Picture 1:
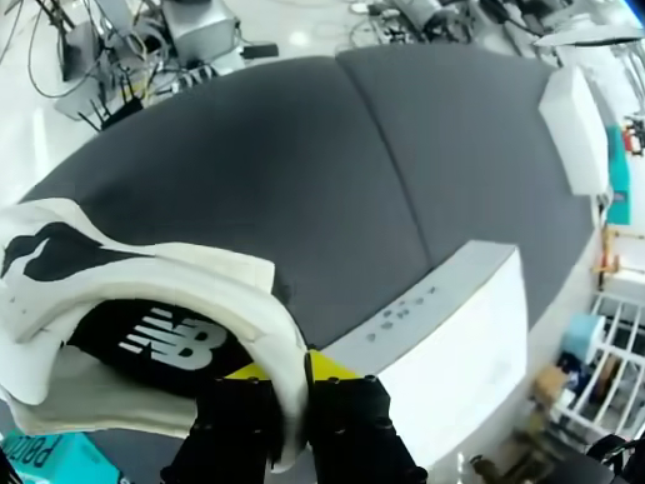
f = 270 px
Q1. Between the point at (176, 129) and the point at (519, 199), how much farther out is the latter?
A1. 17.3 cm

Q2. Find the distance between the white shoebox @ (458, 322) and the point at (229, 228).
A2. 29.8 cm

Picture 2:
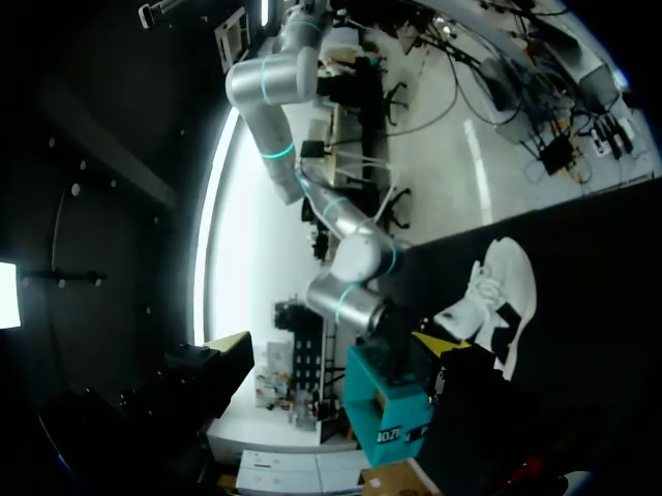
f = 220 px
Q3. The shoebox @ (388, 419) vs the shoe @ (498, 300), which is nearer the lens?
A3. The shoe

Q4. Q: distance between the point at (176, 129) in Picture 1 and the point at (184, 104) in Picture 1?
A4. 3.7 cm

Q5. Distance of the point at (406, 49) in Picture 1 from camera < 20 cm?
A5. No

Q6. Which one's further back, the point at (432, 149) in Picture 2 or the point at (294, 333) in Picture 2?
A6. The point at (294, 333) in Picture 2

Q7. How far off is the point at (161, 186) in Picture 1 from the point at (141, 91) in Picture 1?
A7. 89.3 cm

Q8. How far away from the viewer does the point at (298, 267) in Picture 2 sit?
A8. 315.5 cm

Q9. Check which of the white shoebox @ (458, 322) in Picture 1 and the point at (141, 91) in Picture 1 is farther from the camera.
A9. The point at (141, 91) in Picture 1

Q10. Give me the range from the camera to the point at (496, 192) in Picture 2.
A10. 103.1 cm

